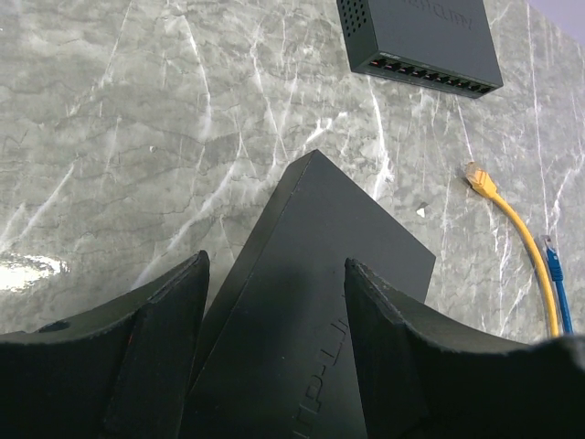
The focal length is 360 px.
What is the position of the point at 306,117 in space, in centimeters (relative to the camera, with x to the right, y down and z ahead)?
(0.9, -6.1, 20.8)

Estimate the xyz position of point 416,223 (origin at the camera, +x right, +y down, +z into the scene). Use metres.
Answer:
(0.086, 0.001, 0.245)

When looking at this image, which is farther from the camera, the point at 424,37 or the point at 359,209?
the point at 424,37

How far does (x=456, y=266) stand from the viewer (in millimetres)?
260

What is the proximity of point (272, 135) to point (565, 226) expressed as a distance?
364 millimetres

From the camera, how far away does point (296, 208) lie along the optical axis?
0.163 meters

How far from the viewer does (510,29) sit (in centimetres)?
40.4

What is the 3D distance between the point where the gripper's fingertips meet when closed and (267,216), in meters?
0.029

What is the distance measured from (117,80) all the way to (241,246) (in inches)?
3.56

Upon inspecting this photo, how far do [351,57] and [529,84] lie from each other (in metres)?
0.290

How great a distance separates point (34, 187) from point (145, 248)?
1.76 inches

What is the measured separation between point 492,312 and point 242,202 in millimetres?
220

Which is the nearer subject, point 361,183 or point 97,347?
point 97,347

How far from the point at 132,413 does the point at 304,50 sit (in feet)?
0.680

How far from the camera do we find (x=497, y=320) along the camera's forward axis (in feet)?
0.907

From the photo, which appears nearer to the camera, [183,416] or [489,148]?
[183,416]

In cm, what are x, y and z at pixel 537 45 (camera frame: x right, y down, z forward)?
(30.6, -22.0, 44.1)

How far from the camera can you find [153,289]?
0.340 feet

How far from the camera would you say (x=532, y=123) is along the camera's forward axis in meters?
0.387

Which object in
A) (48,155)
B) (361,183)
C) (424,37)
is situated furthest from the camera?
(424,37)

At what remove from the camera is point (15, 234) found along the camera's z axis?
0.124 metres

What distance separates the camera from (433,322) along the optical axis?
0.082 metres

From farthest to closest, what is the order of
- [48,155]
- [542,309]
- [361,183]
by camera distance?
1. [542,309]
2. [361,183]
3. [48,155]

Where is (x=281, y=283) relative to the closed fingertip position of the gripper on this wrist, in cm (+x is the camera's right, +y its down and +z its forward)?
(0.2, 0.8, 0.1)

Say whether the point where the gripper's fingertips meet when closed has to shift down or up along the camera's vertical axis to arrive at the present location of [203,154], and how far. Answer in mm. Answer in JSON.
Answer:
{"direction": "up", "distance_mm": 50}

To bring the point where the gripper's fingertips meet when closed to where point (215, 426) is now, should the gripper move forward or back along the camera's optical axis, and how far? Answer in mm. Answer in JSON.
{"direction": "back", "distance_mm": 25}

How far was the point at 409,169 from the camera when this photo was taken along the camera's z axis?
0.252 meters
